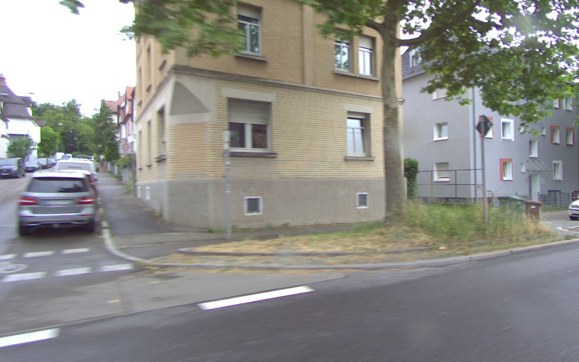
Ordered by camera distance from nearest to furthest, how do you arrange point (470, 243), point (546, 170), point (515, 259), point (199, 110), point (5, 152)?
1. point (515, 259)
2. point (470, 243)
3. point (199, 110)
4. point (546, 170)
5. point (5, 152)

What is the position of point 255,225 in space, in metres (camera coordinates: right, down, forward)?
(-1.14, 1.47, 11.96)

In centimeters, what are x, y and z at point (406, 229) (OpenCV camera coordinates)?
(259, 104, 774)

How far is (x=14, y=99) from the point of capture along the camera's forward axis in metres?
67.2

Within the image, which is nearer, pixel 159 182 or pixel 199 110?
pixel 199 110

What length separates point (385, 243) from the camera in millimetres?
6931

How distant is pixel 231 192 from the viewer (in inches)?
459

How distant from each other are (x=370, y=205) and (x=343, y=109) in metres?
4.02

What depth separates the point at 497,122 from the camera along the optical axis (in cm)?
2460

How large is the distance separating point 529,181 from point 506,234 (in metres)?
23.7

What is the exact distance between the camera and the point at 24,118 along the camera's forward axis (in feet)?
219

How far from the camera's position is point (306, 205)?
519 inches

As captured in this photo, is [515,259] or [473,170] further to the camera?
[473,170]

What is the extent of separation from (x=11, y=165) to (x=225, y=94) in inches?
1264

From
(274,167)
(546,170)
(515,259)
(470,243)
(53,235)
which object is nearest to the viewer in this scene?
(515,259)

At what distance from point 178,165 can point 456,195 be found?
63.1 feet

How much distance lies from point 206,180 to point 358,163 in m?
6.46

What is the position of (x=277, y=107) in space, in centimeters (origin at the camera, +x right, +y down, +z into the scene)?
(-42, -258, 1266)

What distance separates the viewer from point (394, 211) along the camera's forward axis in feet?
27.7

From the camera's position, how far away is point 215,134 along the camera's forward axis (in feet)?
37.6

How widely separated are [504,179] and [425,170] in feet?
18.1

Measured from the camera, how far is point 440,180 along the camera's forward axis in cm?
2208

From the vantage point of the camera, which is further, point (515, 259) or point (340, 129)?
point (340, 129)
